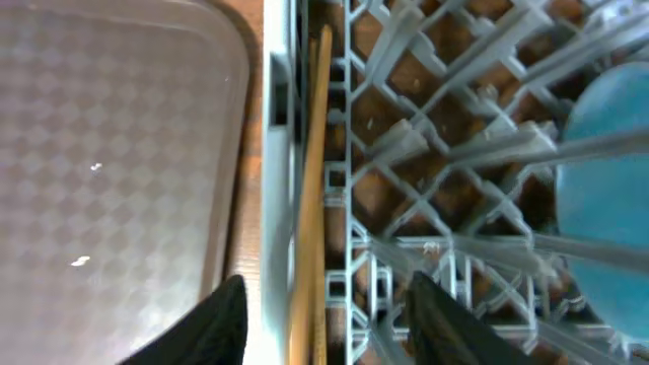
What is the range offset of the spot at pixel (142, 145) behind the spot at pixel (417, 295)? Approximately 0.127 m
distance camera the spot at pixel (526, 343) Approximately 0.205 m
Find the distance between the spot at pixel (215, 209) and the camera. Approximately 0.211 m
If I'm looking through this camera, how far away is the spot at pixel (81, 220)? Approximately 0.209 m
